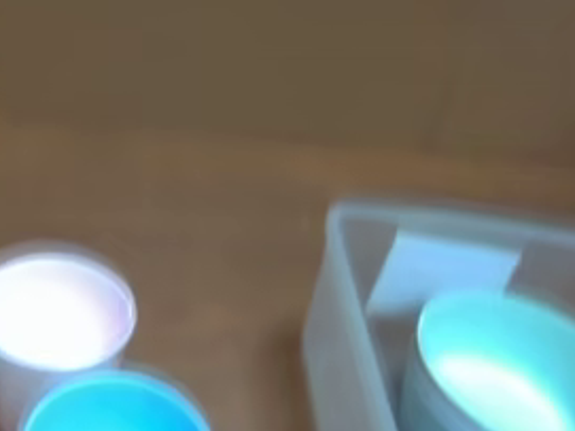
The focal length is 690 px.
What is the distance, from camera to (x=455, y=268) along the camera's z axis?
44.7 cm

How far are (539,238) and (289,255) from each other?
0.560ft

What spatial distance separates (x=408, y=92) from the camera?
689mm

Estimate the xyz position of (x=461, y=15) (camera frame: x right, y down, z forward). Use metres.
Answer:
(0.148, -0.175, 0.657)

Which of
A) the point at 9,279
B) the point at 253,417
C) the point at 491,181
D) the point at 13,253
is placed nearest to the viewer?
the point at 9,279

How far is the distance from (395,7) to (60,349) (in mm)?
441

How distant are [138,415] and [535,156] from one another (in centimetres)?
59.3

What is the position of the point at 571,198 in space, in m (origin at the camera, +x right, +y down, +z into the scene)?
(0.266, -0.015, 0.730)

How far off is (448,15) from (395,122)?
10.6cm

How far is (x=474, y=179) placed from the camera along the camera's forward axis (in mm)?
710

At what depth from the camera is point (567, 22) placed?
0.689m

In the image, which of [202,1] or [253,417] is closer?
[253,417]

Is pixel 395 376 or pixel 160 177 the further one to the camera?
pixel 160 177

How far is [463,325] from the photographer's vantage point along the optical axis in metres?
0.451

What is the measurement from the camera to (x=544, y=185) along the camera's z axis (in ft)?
2.418

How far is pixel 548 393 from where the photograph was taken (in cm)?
44.8

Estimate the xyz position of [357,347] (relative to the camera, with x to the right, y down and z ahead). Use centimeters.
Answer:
(3.1, 6.1, 33.2)

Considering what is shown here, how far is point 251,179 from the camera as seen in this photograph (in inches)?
23.97

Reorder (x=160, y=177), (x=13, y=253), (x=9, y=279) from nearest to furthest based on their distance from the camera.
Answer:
1. (x=9, y=279)
2. (x=13, y=253)
3. (x=160, y=177)

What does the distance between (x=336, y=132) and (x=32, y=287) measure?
41.7 cm

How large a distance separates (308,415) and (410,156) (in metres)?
0.373

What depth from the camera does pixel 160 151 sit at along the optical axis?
1.995 ft

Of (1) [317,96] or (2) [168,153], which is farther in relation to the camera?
(1) [317,96]
